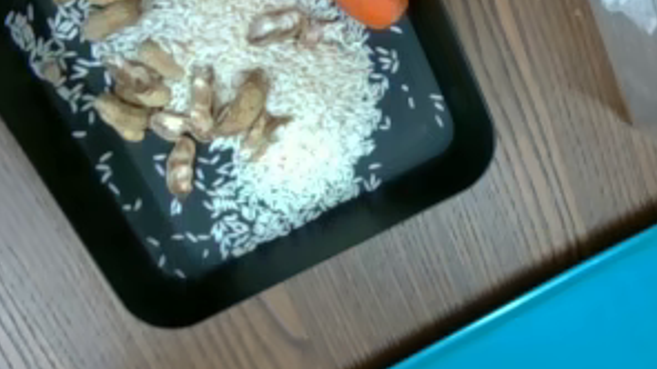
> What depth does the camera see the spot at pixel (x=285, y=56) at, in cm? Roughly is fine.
34 centimetres.
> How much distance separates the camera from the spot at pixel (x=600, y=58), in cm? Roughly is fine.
36 centimetres.
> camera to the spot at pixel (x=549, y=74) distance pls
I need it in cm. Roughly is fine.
36 centimetres.
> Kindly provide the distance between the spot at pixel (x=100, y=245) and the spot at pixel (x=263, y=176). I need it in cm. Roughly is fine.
8 centimetres.
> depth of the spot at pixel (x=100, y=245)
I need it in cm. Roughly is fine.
34 centimetres.
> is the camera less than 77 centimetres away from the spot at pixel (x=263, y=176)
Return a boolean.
True
